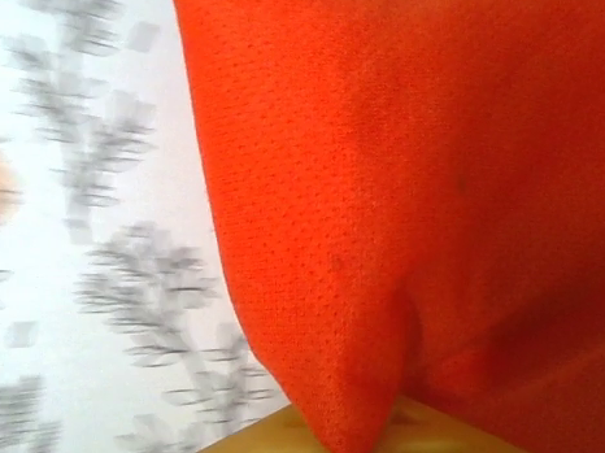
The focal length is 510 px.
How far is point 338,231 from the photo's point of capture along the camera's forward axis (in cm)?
7.4

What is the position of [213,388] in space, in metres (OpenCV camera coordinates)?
(-0.019, 0.034, 0.108)

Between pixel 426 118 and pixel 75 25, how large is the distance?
0.070 meters

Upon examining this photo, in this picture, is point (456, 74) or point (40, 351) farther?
point (40, 351)

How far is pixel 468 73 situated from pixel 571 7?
2.6 centimetres

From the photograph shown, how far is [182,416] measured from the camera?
10.8cm

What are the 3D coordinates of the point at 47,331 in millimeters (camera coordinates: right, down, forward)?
(-51, 21, 105)

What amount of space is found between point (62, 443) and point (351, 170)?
3.29 inches

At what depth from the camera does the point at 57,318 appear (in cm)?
10.5

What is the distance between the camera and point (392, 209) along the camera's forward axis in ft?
0.248

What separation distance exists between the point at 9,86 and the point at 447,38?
81 mm

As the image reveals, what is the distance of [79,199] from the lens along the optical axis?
10.3 centimetres

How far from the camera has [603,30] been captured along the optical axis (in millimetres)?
88

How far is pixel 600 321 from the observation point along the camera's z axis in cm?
9.7

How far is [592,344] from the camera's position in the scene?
97 mm

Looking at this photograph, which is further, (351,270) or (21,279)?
(21,279)

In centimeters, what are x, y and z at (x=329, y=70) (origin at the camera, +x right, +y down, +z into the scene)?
(0.4, -2.3, 7.4)

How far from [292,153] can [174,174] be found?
38mm

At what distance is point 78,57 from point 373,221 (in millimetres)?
67

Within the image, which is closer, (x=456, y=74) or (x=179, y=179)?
(x=456, y=74)

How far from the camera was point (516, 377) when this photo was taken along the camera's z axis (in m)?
0.097
